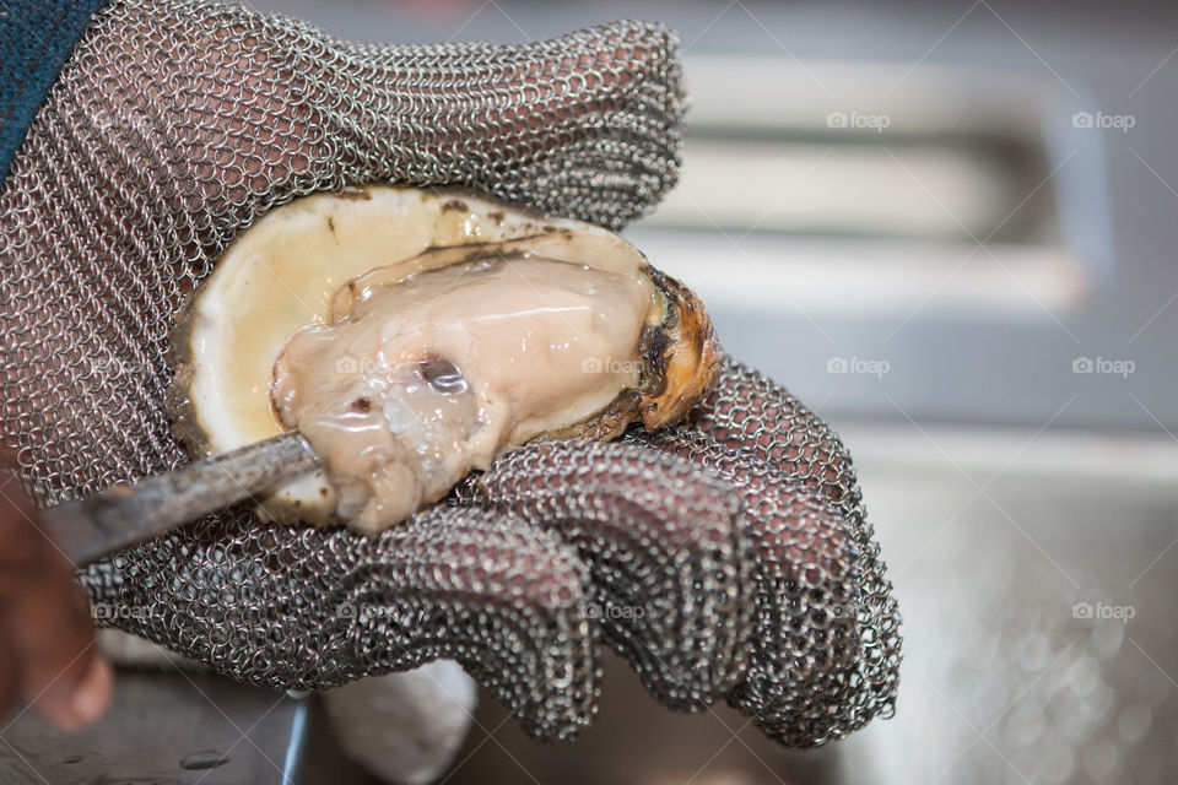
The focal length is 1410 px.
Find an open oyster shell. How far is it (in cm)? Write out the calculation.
Location: (404, 250)
Opposite edges: (173, 334), (703, 309)
Span in the image = sqrt((703 - 173)^2 + (334 - 309)^2) = 531 px
Real span: about 9.0 cm
Distance = focal length * real span / span in the image = 1410 * 9.0 / 531 = 23.9 cm
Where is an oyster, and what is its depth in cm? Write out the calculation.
Location: (427, 345)
Opposite edges: (173, 363), (711, 326)
Span in the image = sqrt((711 - 173)^2 + (363 - 326)^2) = 539 px
Real span: about 8.9 cm
Distance = focal length * real span / span in the image = 1410 * 8.9 / 539 = 23.3 cm
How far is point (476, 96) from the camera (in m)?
0.248
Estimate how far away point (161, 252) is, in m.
0.236
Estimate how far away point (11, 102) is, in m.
0.232
